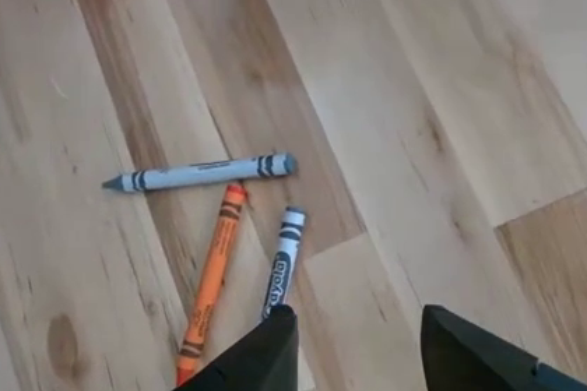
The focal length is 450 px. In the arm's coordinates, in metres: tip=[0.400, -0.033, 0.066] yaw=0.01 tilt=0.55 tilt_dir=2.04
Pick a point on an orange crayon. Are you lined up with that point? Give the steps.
Orange crayon: pixel (235, 193)
Going straight down, the gripper lands at: (397, 317)
Gap right in the picture ≈ -0.065 m
Gap up in the picture ≈ 0.053 m
Picture right, in the arm's axes = (cos(yaw), sin(yaw)) = (cos(0.01), sin(0.01)) = (1.000, 0.010)
Picture up, in the arm's axes = (-sin(yaw), cos(yaw)) = (-0.010, 1.000)
Move = gap right × picture right + gap up × picture up = -0.065 × (1.000, 0.010) + 0.053 × (-0.010, 1.000) = (-0.066, 0.052) m
Goal = tip + move = (0.400, -0.033) + (-0.066, 0.052) = (0.334, 0.019) m
Length of the move = √((-0.066)² + 0.052²) = 0.084 m
Lined up (within 0.02 m)? 0.084 ≥ 0.02, so no
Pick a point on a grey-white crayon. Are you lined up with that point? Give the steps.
Grey-white crayon: pixel (269, 165)
Going straight down, the gripper lands at: (397, 317)
Gap right in the picture ≈ -0.050 m
Gap up in the picture ≈ 0.063 m
Picture right, in the arm's axes = (cos(yaw), sin(yaw)) = (cos(0.01), sin(0.01)) = (1.000, 0.010)
Picture up, in the arm's axes = (-sin(yaw), cos(yaw)) = (-0.010, 1.000)
Move = gap right × picture right + gap up × picture up = -0.050 × (1.000, 0.010) + 0.063 × (-0.010, 1.000) = (-0.051, 0.062) m
Goal = tip + move = (0.400, -0.033) + (-0.051, 0.062) = (0.349, 0.029) m
Length of the move = √((-0.051)² + 0.062²) = 0.080 m
Lined up (within 0.02 m)? 0.080 ≥ 0.02, so no
